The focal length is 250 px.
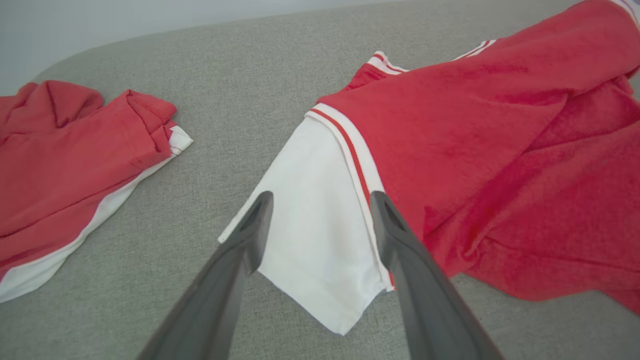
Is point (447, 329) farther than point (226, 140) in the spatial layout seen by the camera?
No

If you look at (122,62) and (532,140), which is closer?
(532,140)

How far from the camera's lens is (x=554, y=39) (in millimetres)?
177

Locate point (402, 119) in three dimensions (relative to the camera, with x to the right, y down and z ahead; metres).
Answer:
(0.057, -0.037, 0.167)

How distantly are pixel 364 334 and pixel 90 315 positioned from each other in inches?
6.85

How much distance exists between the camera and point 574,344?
0.147 meters

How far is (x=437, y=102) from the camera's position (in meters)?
0.169

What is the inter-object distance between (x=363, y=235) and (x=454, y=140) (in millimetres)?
86

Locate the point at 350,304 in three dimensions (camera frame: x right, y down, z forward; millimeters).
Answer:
(19, 78, 142)

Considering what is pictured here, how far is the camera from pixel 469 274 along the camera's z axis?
6.03 inches

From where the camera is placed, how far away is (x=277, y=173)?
16.5cm

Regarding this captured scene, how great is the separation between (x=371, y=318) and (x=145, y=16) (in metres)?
0.530

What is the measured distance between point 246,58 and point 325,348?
254mm

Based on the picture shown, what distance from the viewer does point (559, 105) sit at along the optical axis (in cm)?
16.0

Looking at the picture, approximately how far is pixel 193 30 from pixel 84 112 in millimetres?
148

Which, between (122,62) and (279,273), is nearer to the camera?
(279,273)

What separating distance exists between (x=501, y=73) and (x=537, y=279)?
0.461ft

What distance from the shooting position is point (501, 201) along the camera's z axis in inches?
5.90

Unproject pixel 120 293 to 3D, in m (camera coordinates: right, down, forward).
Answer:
(-0.128, 0.078, 0.152)

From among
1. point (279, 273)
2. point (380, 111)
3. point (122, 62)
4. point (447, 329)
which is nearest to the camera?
point (447, 329)

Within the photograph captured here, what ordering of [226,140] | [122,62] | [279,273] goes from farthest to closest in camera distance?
1. [122,62]
2. [226,140]
3. [279,273]

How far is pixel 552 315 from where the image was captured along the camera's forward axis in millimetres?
150

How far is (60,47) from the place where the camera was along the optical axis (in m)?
0.394
